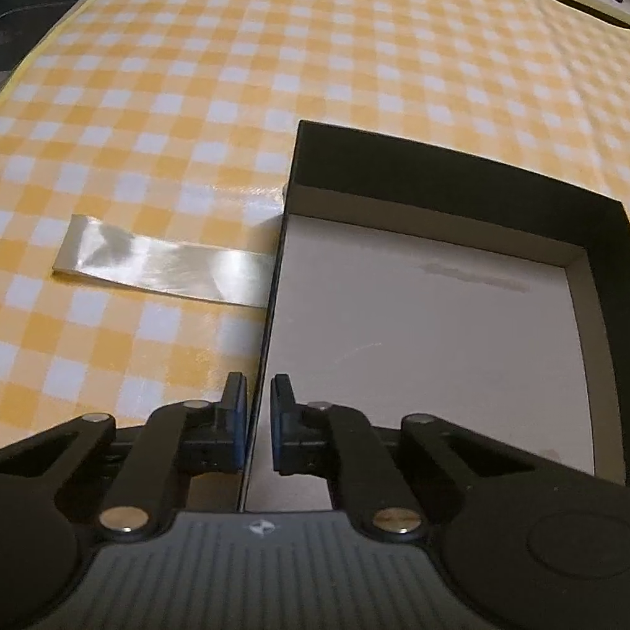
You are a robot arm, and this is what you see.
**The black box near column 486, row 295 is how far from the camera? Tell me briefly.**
About 24.2 centimetres from the camera.

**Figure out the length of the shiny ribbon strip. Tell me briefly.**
Probably 11.4 centimetres.

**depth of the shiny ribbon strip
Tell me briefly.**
Roughly 23.7 centimetres.

